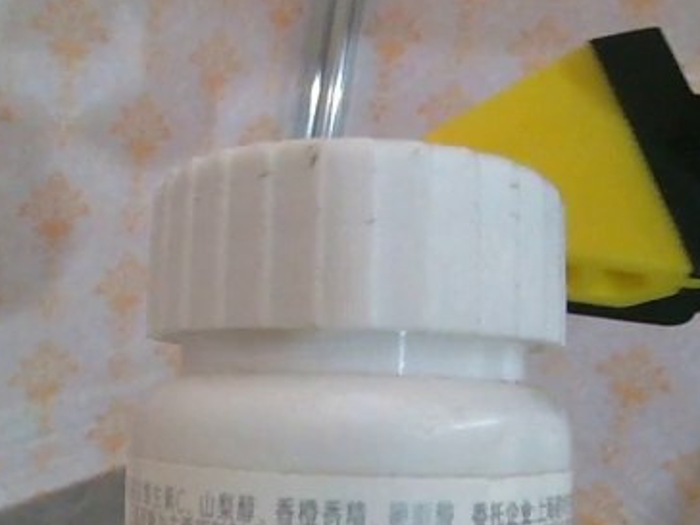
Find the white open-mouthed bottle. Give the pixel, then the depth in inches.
This image doesn't seem to have a white open-mouthed bottle in it.
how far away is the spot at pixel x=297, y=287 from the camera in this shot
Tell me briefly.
Close to 2.4 in.
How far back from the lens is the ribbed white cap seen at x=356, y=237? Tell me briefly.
Around 2.4 in.
